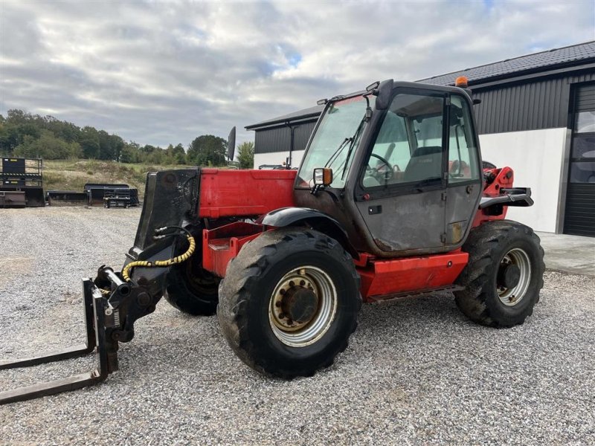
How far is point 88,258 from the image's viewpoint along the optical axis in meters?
8.94

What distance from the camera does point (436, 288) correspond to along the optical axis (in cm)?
443

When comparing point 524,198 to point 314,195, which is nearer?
point 314,195

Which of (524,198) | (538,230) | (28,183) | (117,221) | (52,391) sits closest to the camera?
(52,391)

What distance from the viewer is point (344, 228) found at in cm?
403

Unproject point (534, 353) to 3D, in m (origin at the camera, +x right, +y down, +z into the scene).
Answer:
(2.18, 1.20, 4.01)

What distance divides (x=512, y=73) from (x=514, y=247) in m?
10.9

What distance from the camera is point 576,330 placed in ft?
15.4

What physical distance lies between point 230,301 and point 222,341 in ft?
3.60

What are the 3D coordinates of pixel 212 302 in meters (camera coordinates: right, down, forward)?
(-0.94, 0.87, 4.78)

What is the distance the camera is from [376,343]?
164 inches

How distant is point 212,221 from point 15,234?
1060 centimetres

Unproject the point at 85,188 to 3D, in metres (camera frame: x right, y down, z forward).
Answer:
(-11.25, -1.84, 23.14)

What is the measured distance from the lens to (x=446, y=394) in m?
3.21

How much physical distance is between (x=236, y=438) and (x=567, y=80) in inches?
542

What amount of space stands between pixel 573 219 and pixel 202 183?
40.6ft

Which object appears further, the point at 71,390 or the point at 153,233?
the point at 153,233

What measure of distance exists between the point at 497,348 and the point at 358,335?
1299 millimetres

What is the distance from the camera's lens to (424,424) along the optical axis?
9.27 ft

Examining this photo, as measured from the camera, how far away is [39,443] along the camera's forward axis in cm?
253

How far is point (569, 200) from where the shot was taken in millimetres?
12742

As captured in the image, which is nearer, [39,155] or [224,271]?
[224,271]

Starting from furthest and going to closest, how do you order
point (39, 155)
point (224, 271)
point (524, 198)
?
point (39, 155), point (524, 198), point (224, 271)
